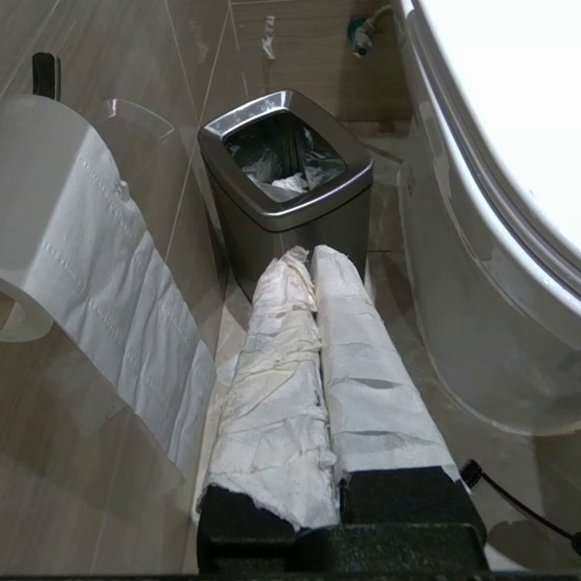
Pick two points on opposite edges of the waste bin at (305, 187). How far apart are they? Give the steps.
True size ≈ 22.7 cm
Opposite edges: (218, 211), (372, 170)
Apparent size = √((372 − 218)² + (211 − 170)²) = 159 px
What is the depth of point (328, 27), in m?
1.005
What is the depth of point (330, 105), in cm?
116.2
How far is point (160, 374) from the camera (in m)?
0.360
